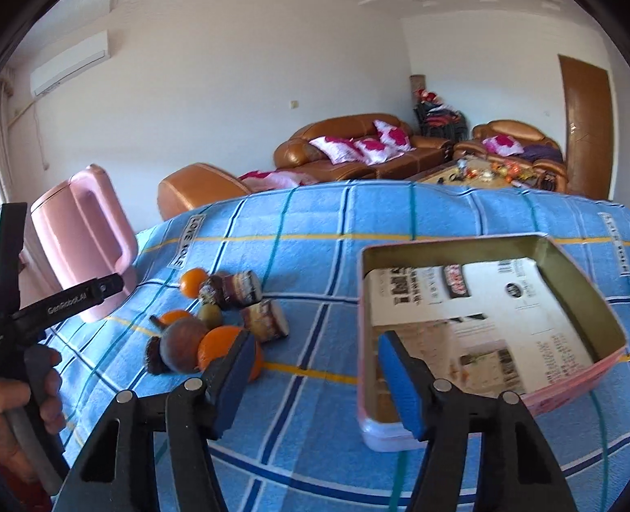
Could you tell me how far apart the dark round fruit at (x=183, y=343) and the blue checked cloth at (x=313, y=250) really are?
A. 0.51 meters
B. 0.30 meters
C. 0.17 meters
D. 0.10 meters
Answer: C
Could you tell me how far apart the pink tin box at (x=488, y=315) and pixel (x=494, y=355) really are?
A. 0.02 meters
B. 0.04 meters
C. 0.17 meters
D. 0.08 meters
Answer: B
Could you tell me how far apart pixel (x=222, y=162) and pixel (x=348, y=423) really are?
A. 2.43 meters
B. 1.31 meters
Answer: A
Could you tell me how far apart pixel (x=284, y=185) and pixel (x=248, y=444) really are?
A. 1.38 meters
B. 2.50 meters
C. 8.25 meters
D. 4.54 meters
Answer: A
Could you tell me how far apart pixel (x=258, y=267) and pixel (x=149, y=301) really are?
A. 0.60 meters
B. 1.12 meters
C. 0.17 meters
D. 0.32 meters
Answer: C
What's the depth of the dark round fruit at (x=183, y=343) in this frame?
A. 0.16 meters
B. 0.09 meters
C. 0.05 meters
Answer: A
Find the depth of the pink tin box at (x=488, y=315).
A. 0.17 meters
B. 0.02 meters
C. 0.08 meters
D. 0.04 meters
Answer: A
